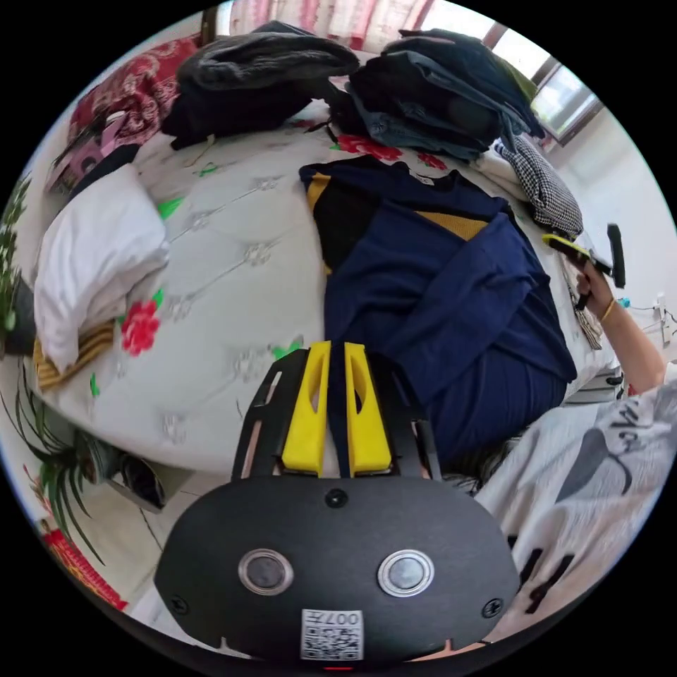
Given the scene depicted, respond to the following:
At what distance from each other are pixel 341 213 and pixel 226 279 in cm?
16.0

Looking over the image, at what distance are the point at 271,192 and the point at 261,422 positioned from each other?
0.976ft

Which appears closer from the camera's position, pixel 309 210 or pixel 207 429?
pixel 207 429

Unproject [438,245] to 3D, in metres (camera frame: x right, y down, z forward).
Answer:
(0.134, -0.136, 0.232)

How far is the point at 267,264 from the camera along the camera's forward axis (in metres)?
0.20

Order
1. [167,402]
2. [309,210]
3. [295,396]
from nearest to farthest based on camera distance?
[295,396] → [167,402] → [309,210]

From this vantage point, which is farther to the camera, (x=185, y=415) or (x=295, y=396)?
(x=185, y=415)

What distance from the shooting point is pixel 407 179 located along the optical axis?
248 mm

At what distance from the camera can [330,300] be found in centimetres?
19.7

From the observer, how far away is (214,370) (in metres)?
0.17

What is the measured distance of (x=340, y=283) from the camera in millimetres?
200

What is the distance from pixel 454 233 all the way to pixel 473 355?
0.639ft

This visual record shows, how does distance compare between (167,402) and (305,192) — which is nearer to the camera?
(167,402)

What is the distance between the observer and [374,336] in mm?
194

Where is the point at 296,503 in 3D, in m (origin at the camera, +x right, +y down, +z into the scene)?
(-0.012, 0.044, 0.044)

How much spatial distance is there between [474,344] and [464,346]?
0.063ft

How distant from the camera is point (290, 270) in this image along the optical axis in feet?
0.67

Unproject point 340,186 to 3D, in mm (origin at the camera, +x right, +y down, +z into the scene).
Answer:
(0, -215, 220)

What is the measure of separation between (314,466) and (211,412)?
0.16 metres

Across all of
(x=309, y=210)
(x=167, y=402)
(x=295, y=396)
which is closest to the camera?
(x=295, y=396)

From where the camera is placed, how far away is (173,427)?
5.98 inches

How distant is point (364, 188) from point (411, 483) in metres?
0.32

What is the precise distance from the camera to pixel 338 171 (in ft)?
0.75
